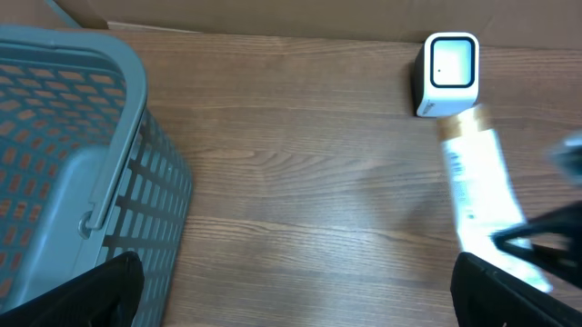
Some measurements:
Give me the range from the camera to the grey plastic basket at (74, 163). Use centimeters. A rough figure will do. Roughly 52 centimeters
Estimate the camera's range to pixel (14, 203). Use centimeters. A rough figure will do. Roughly 43 centimeters
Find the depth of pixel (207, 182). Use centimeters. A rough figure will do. Roughly 52 centimeters
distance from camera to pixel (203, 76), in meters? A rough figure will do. Roughly 0.59 meters
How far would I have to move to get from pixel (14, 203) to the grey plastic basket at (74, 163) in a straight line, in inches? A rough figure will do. Roughly 4 inches
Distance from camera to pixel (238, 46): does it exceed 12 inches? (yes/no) Yes
